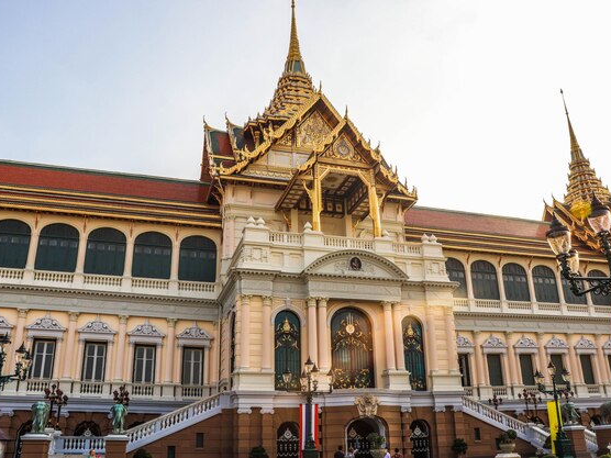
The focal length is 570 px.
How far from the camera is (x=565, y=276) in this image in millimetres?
10728

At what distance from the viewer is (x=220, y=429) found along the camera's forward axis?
2321 centimetres

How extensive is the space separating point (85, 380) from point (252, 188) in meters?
12.8

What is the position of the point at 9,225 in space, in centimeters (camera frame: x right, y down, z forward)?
(-1478, -17, 2899)

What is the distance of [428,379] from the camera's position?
26.0 meters

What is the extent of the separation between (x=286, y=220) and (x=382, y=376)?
409 inches

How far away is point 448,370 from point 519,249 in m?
14.9

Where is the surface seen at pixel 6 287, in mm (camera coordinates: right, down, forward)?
(-14127, 2748, 27401)

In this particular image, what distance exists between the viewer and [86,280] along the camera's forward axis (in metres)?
28.9

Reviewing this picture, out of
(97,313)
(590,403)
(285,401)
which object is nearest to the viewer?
(285,401)

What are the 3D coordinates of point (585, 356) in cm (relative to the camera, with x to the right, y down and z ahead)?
(1837, 837, 3740)

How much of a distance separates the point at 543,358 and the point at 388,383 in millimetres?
16132

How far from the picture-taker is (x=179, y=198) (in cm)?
3500

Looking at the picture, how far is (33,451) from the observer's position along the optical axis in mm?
19381

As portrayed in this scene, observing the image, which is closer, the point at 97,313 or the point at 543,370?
the point at 97,313

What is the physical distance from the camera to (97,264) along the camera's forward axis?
96.9 ft

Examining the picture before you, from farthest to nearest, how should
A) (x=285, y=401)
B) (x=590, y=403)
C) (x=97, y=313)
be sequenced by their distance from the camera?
(x=590, y=403)
(x=97, y=313)
(x=285, y=401)

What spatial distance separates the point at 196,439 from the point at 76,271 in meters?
11.3

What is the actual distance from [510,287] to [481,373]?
6.60 metres

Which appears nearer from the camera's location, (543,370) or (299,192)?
(299,192)

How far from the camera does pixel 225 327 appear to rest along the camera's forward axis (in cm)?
2777

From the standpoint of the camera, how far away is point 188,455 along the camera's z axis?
2239 cm

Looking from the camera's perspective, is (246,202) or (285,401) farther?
(246,202)
